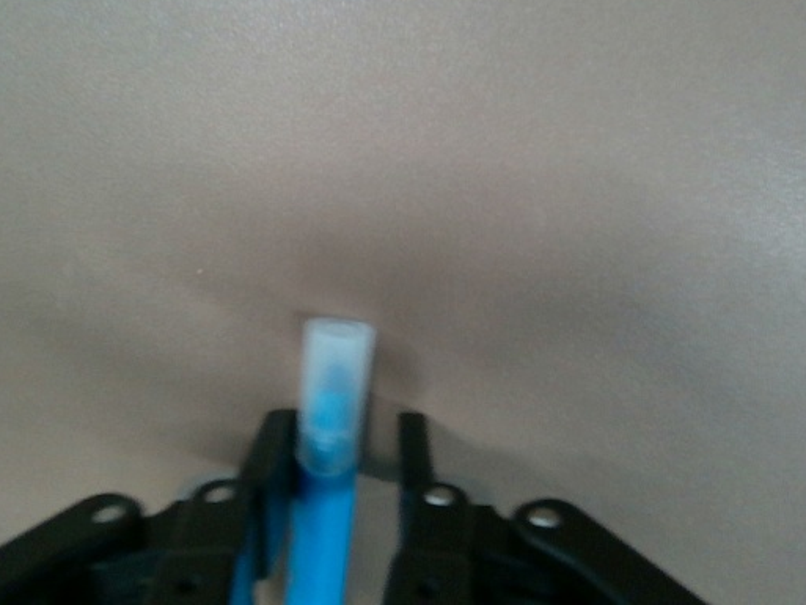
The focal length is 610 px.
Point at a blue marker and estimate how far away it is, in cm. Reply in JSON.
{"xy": [337, 344], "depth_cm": 14.4}
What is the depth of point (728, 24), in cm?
13.6
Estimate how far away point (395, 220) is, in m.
0.147
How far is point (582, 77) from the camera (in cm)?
13.9
